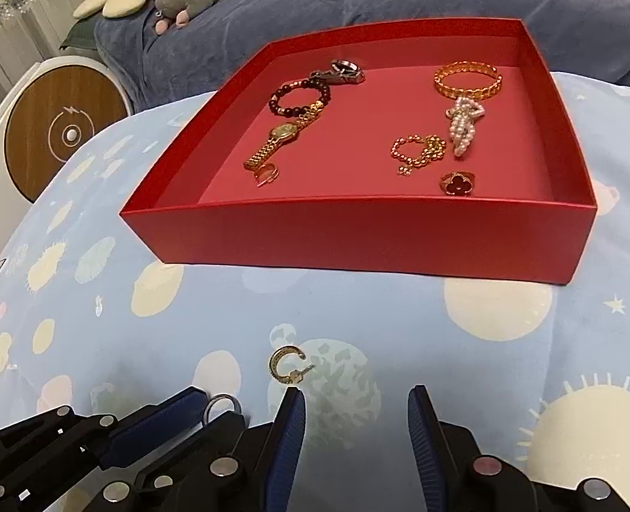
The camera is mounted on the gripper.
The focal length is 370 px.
1. How far away from the viewer does the spot at pixel (x=272, y=183) sit, in millimeters? A rough figure will do.
~249 millimetres
2. Need to know how much deeper the spot at pixel (x=207, y=300) is than the spot at pixel (x=408, y=485). Answer in millimeters. A rough figure will do.
~88 millimetres
3. Find the depth of the spot at pixel (x=250, y=477). Answer in millimeters. A rough figure will do.
~72 millimetres
4. Which is the more faraway one, the spot at pixel (x=260, y=477) or the spot at pixel (x=263, y=418)?
the spot at pixel (x=263, y=418)
